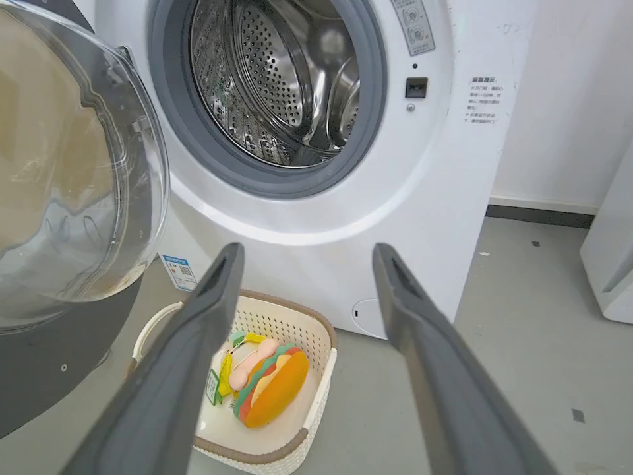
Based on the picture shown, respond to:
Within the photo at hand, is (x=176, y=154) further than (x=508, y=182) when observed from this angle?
No

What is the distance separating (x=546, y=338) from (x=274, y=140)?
73.0 cm

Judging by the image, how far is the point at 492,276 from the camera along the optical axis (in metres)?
0.777

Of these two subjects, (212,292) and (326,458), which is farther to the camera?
(326,458)

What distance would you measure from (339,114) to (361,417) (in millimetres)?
640

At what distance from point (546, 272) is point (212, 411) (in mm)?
783

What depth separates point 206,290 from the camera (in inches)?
3.48

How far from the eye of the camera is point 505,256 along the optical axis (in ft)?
2.714

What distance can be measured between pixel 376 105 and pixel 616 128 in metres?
0.692

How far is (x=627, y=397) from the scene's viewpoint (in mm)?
536

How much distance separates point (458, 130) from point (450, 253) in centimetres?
17.4

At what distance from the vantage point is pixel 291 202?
51.2 cm

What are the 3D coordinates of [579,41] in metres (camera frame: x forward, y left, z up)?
(0.655, -0.537, 0.400)

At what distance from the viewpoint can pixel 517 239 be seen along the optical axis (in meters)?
0.872

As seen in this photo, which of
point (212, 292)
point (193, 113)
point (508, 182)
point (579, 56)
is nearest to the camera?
point (212, 292)

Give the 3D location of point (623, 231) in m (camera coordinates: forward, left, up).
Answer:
(0.608, -0.570, 0.010)

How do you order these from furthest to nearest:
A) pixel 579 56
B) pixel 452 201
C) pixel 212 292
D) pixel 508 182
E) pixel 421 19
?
pixel 508 182
pixel 579 56
pixel 452 201
pixel 421 19
pixel 212 292

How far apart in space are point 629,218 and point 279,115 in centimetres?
75.3

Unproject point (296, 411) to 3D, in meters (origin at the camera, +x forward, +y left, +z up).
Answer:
(0.533, 0.033, -0.286)

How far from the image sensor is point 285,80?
76.4 cm

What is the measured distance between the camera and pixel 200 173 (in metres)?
0.538

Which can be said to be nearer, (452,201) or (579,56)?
(452,201)

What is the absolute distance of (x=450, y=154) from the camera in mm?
371
